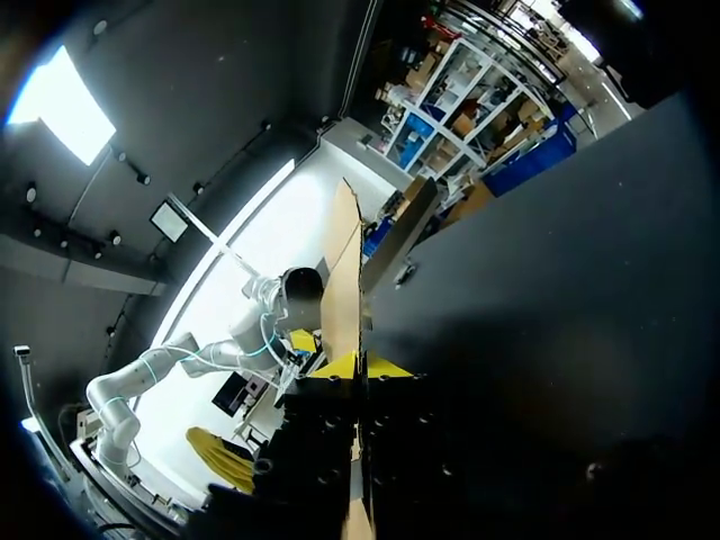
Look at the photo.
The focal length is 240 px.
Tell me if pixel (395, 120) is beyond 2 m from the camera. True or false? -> True.
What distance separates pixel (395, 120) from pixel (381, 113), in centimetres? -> 77.0 cm.
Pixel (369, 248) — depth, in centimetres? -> 239.1 cm.
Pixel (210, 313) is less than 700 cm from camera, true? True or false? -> True.
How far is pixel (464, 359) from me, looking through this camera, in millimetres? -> 239 mm.
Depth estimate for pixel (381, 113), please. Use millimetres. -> 3297 mm.
